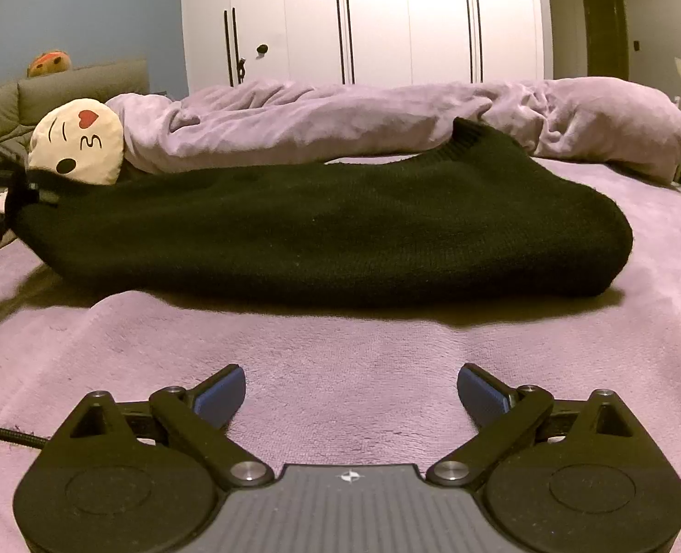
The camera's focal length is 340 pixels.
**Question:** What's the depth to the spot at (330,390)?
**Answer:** 0.138 m

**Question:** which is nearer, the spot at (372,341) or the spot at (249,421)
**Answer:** the spot at (249,421)

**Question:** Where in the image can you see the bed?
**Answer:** (345,346)

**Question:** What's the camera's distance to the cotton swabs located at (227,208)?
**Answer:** This photo doesn't show any cotton swabs.

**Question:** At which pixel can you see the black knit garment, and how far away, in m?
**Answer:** (326,226), 0.194 m

